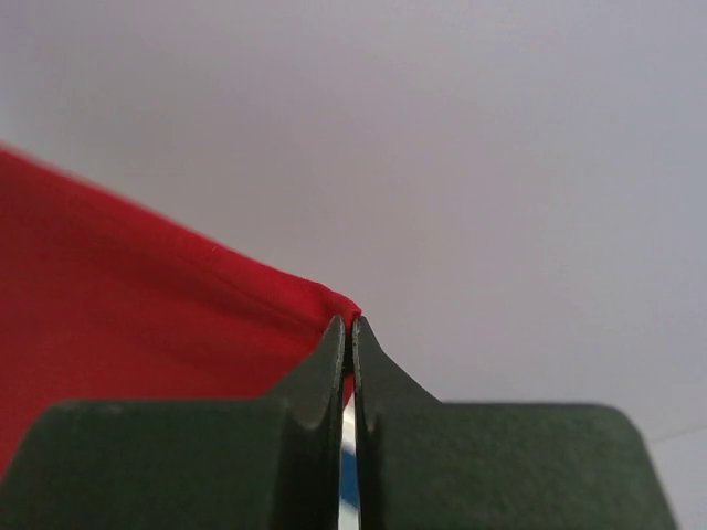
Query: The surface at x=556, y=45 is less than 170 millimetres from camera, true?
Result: no
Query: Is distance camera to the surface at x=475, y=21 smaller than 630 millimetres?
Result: yes
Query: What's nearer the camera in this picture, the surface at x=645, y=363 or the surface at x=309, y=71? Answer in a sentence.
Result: That's the surface at x=309, y=71.
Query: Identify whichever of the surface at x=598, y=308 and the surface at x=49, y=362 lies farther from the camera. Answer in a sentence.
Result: The surface at x=598, y=308 is farther.
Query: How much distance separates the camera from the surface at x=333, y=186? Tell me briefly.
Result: About 395 millimetres.
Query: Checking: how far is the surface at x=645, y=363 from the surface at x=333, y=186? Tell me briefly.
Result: Estimated: 327 millimetres.
